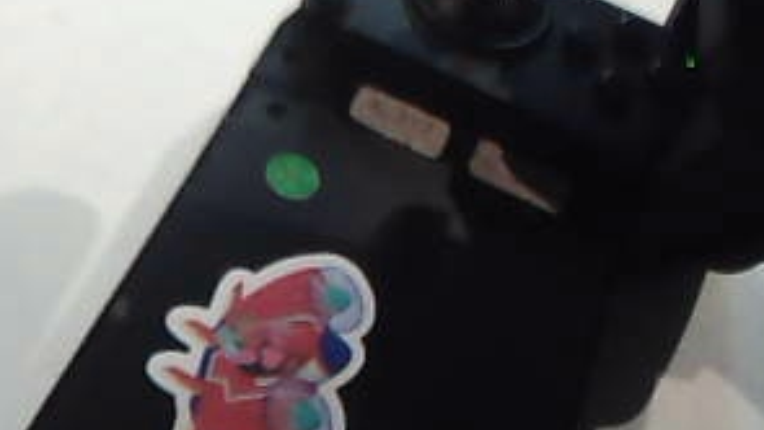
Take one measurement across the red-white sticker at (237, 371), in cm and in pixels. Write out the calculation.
True size: about 3.5 cm
Endpoints: (148, 371), (358, 371)
Apparent size = 358 - 148 = 210 px
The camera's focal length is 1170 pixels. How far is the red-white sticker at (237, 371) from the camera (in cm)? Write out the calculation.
Distance from the camera = focal length * true size / apparent size = 1170 * 3.5 / 210 = 19.5 cm
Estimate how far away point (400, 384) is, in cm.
19.4
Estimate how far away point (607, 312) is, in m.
0.214
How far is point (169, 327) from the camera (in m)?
0.192
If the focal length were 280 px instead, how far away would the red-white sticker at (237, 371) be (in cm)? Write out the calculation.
Distance from the camera = focal length * true size / apparent size = 280 * 3.5 / 210 = 4.7 cm
